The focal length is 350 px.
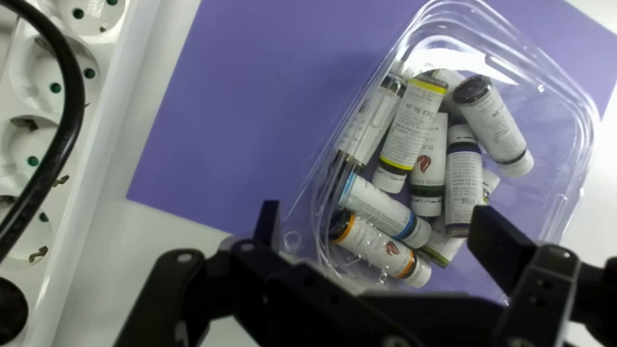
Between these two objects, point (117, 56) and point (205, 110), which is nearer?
point (117, 56)

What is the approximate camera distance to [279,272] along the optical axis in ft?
0.32

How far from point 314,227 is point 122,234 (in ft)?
0.41

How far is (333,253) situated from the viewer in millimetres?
245

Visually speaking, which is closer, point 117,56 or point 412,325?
point 412,325

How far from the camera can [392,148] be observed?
232 millimetres

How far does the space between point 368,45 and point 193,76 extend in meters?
0.12

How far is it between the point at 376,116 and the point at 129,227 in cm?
17.5

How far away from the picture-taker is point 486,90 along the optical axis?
0.714ft

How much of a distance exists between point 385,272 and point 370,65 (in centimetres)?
14.7

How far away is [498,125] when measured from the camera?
0.23 metres

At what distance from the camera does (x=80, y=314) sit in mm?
226

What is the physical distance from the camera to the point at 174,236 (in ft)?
0.77

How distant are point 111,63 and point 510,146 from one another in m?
0.24

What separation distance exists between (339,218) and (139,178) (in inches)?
5.22

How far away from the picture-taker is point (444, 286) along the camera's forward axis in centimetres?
27.6

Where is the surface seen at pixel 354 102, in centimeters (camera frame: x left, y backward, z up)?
(-3.1, -25.0, 5.2)

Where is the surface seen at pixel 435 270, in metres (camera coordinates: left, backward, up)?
(-0.096, -0.271, -0.073)

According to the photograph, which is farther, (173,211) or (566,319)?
(173,211)

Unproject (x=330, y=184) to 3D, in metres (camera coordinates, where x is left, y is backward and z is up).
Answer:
(-0.014, -0.240, -0.006)

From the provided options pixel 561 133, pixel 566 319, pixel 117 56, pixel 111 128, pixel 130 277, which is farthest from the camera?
pixel 561 133

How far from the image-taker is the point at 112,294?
0.751 ft

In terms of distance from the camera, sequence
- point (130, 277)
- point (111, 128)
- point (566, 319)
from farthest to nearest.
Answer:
point (130, 277)
point (111, 128)
point (566, 319)
